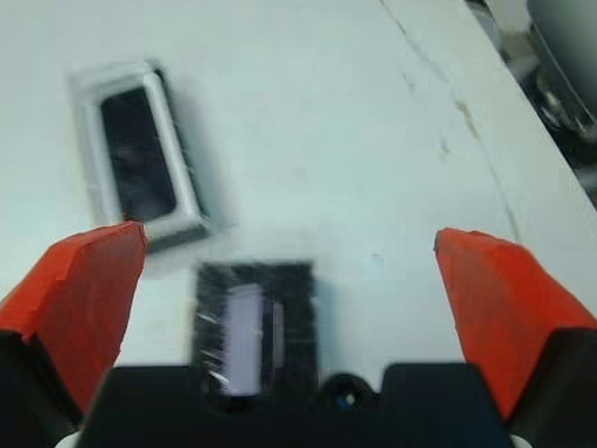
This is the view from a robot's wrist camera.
Is it more than 300 mm from the camera to the lid @ <254, 335>?
No
I'd like to know which is nearer the camera: the box @ <142, 170> or point <29, 346>.
point <29, 346>
Please tell me the depth of point <12, 49> as seen from the camera. I need it in millimetres. Number only.
262
Is the gap between the camera and point <237, 200> smaller than 470 mm?
Yes
What's the range from the camera to point <101, 148>? I need it in millimetres. Number only.
207
Who's farther from the camera here, point <383, 223> or point <496, 64>?
point <496, 64>
Along the viewing direction, how far away is point <429, 223>? I need it in millimetres. Number only.
217
Q: distance between point <237, 200> and point <12, 49>? I need it in millimetres. Number only.
176
